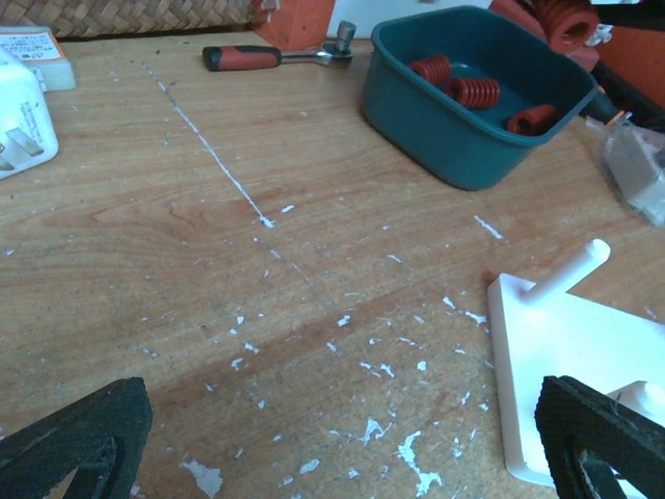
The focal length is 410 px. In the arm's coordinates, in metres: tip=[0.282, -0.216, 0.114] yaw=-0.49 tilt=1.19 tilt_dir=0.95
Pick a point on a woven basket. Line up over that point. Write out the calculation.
Woven basket: pixel (70, 18)
Spot straight below the gripper: (274, 486)
Error right in the image ≈ -0.180 m
Error up in the image ≈ 0.272 m
Image right, in the arm's axes = (cos(yaw), sin(yaw)) = (cos(-0.49), sin(-0.49)) = (0.882, -0.471)
Image up, in the arm's axes = (-sin(yaw), cos(yaw)) = (0.471, 0.882)
Move = error right × image right + error up × image up = -0.180 × (0.882, -0.471) + 0.272 × (0.471, 0.882) = (-0.031, 0.325) m
Goal = tip + move = (0.282, -0.216) + (-0.031, 0.325) = (0.251, 0.109) m
Distance to move = √((-0.031)² + 0.325²) = 0.326 m
Lined up to begin with (within 0.02 m)? 0.326 ≥ 0.02, so no
